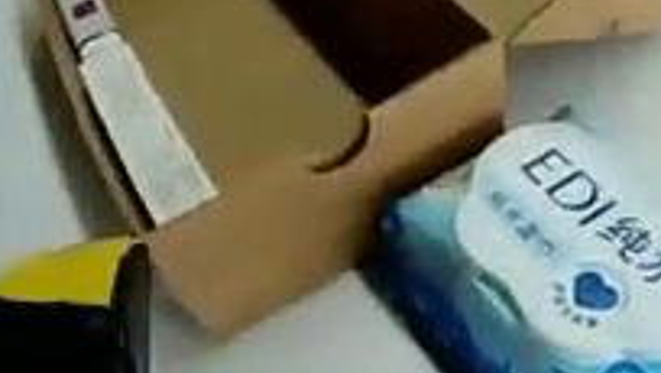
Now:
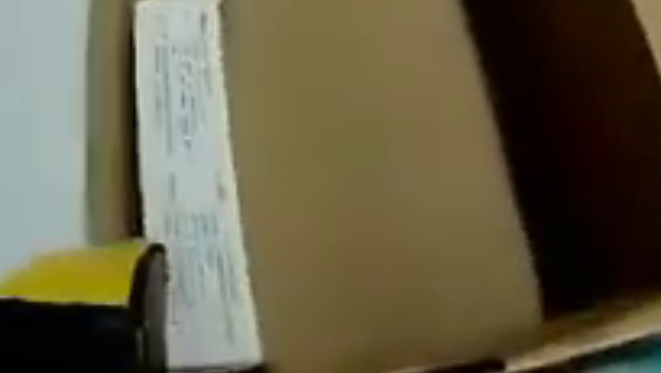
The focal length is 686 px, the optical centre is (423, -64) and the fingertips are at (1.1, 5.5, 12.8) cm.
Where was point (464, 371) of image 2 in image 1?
[349, 153]
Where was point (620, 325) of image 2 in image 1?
[456, 97]
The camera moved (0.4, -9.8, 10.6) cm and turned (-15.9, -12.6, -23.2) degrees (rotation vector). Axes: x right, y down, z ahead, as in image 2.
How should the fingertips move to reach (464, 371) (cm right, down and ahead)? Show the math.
In image 1: (349, 153)
Lens distortion: too large to triangulate
Depth by eye ≈ 13.6 cm
Right of the camera ≈ 1.0 cm
Down from the camera ≈ 10.1 cm
Offset = (right, down, depth) - fingertips = (1.0, 10.1, 13.6) - (1.1, 5.5, 12.8) = (-0.1, 4.6, 0.8) cm
Would the fingertips close on that exact spot? no
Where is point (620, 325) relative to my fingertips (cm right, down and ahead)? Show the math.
In image 1: (456, 97)
Lens distortion: too large to triangulate
Depth by eye ≈ 13.9 cm
Right of the camera ≈ 4.7 cm
Down from the camera ≈ 9.2 cm
Offset = (right, down, depth) - fingertips = (4.7, 9.2, 13.9) - (1.1, 5.5, 12.8) = (3.6, 3.7, 1.1) cm
Would the fingertips close on that exact spot? no
